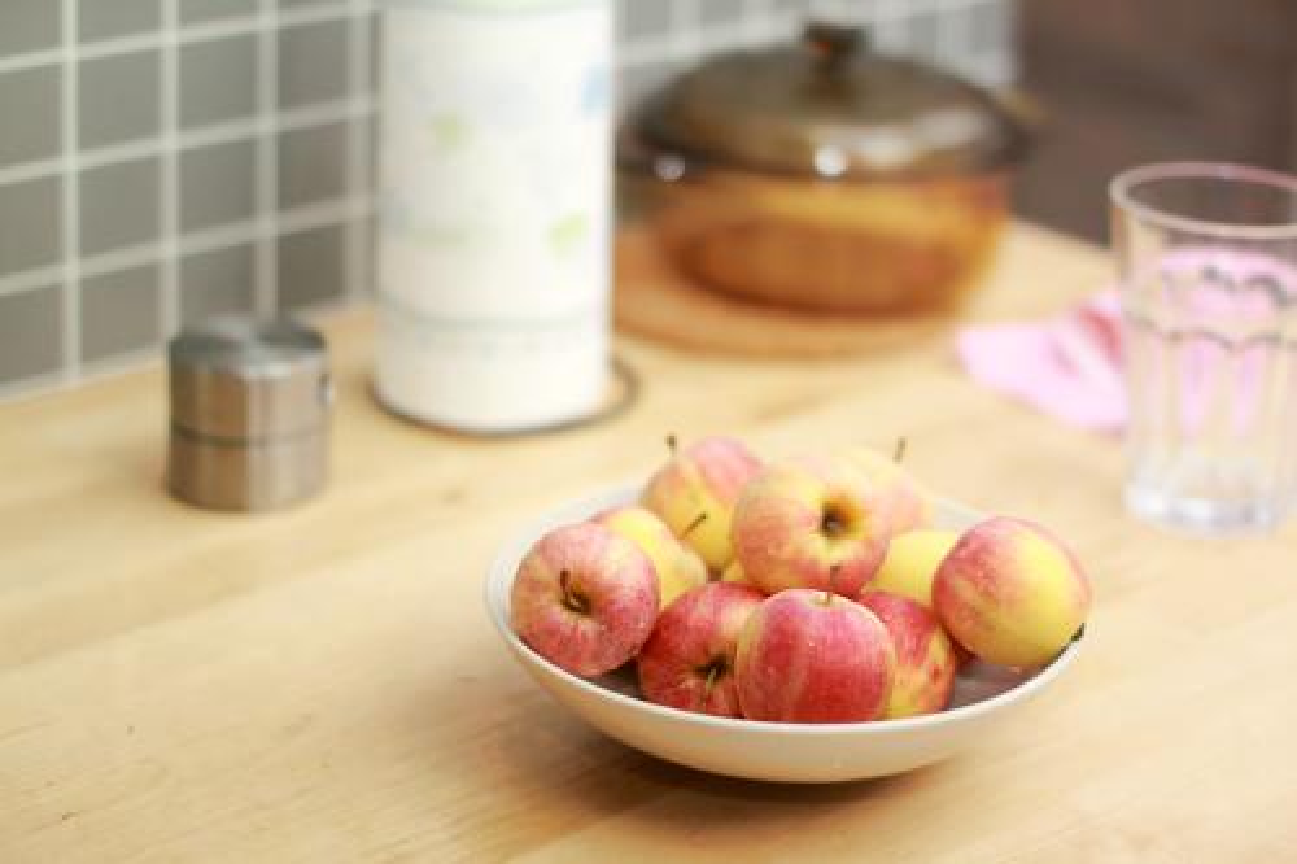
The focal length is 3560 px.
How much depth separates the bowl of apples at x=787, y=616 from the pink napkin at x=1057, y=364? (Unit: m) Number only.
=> 0.54
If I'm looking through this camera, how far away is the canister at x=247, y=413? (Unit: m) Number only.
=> 1.73
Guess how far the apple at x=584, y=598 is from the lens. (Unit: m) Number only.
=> 1.48
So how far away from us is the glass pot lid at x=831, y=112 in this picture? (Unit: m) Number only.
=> 1.99
